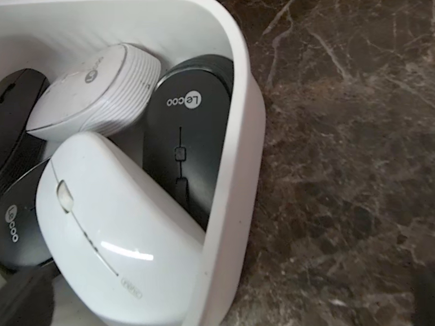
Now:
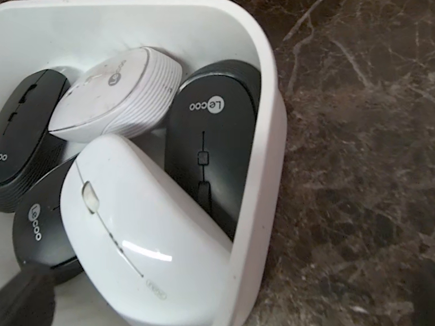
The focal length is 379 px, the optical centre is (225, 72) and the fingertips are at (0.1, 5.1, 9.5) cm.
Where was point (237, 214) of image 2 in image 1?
[210, 209]
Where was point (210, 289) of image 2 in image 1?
[184, 285]
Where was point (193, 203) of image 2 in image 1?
[170, 199]
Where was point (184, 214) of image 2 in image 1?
[160, 211]
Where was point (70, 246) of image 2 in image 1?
[46, 246]
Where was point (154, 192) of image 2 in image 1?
[129, 189]
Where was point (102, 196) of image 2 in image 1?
[76, 195]
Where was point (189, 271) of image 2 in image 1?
[164, 268]
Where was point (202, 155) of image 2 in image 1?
[179, 151]
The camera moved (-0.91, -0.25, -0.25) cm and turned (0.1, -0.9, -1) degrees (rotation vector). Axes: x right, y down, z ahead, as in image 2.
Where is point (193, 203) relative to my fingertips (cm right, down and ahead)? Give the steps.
Match in image 1: (170, 199)
Lens distortion: small
Without the rotation = (170, 199) rotated by (-0.1, 0.9, 1) degrees = (174, 199)
Shift in x = 174 - 193 = -19 px
Pixels from centre = 174 - 225 = -51 px
Depth = (focal length * move right - pixels from centre * move ahead) / shift = (379 * (-0.91) - (-51) * (-0.25)) / (-19) = (-344.89 - 12.75) / (-19) = -357.64 / (-19) = 18.8 cm
Right of the camera ~ -1.6 cm
Down from the camera ~ 6.1 cm
Offset = (right, down, depth) - fingertips = (-1.6, 6.1, 18.8) - (0.1, 5.1, 9.5) = (-1.7, 1.0, 9.3) cm
Between the fingers? no
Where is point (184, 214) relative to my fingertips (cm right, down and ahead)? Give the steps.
Match in image 1: (160, 211)
Lens distortion: small
Without the rotation = (160, 211) rotated by (-0.1, 0.9, 1) degrees = (164, 210)
Shift in x = 164 - 184 = -20 px
Pixels from centre = 164 - 225 = -61 px
Depth = (focal length * move right - pixels from centre * move ahead) / shift = (379 * (-0.91) - (-61) * (-0.25)) / (-20) = (-344.89 - 15.25) / (-20) = -360.14 / (-20) = 18.0 cm
Right of the camera ~ -1.9 cm
Down from the camera ~ 6.3 cm
Offset = (right, down, depth) - fingertips = (-1.9, 6.3, 18.0) - (0.1, 5.1, 9.5) = (-2.0, 1.2, 8.5) cm
Between the fingers? no
